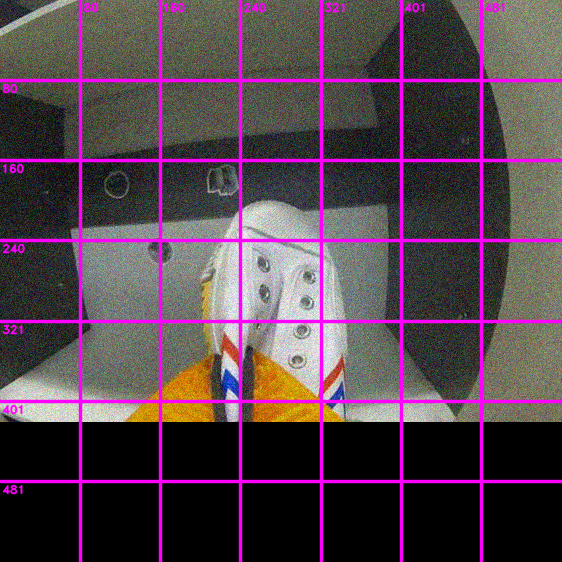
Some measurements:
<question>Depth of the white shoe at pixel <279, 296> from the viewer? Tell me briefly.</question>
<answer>164 mm.</answer>
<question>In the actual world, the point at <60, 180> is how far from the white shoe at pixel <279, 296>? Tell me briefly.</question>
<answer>Best guess: 426 mm.</answer>
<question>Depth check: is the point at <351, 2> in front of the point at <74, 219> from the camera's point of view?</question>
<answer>yes</answer>
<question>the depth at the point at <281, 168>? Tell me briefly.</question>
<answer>419 mm, roughly.</answer>
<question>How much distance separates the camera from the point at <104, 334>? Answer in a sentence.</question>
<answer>The point at <104, 334> sits about 403 mm away.</answer>
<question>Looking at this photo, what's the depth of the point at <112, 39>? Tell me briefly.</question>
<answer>Roughly 246 mm.</answer>
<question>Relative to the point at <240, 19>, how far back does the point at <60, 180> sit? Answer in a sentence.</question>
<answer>My estimate is 133 mm.</answer>
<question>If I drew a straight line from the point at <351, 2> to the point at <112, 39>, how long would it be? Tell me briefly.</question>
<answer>251 mm or so.</answer>
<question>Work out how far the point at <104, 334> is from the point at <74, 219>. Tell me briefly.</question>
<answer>Roughly 220 mm in a straight line.</answer>
